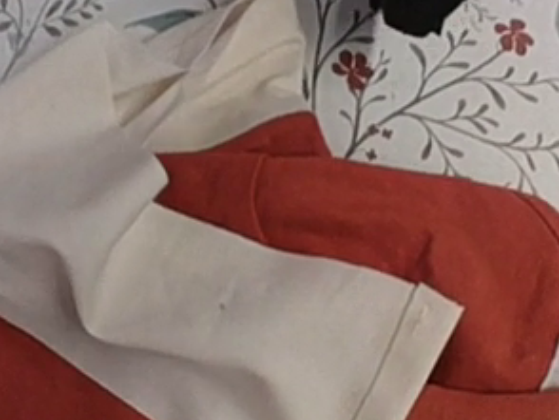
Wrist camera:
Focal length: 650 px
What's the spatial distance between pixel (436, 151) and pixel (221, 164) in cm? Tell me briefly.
A string stretched from pixel (436, 151) to pixel (221, 164) would measure 8.1 cm.
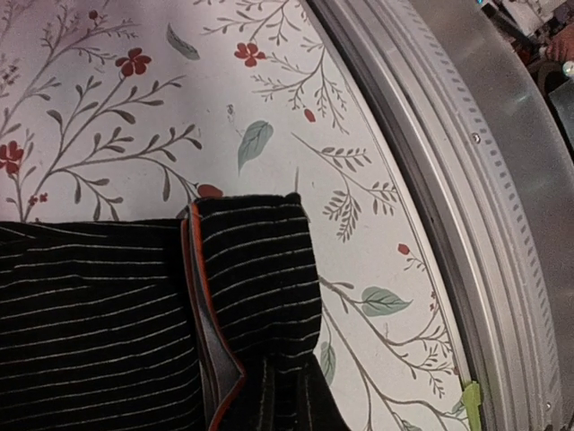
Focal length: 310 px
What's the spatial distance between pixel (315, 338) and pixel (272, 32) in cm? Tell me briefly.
A string stretched from pixel (315, 338) to pixel (272, 32) would measure 16.9 cm.
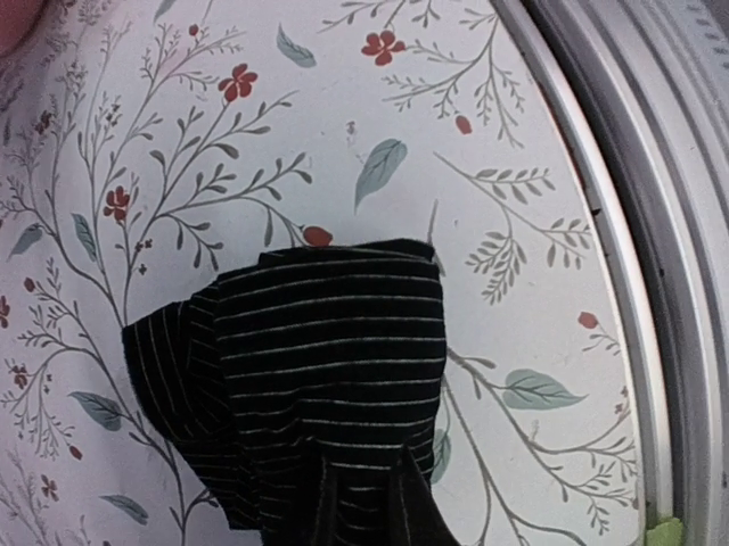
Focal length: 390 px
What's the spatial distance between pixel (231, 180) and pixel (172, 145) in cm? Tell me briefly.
A string stretched from pixel (231, 180) to pixel (172, 145) would measure 3.5 cm.
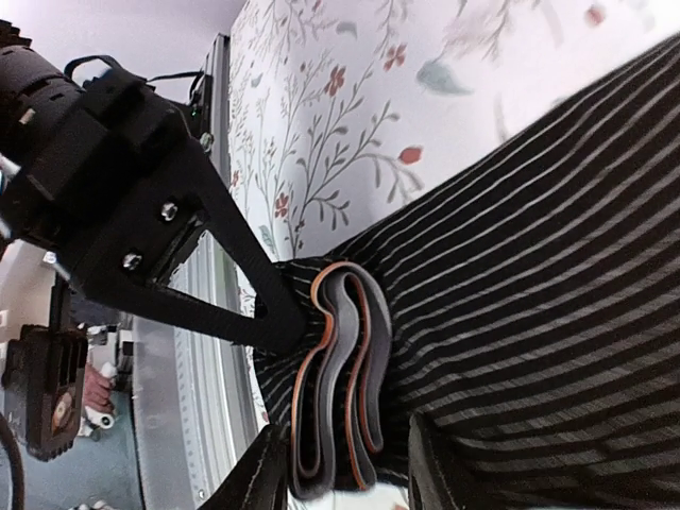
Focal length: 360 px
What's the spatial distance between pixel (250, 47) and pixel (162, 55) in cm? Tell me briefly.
A string stretched from pixel (250, 47) to pixel (162, 55) would measure 30.2 cm.
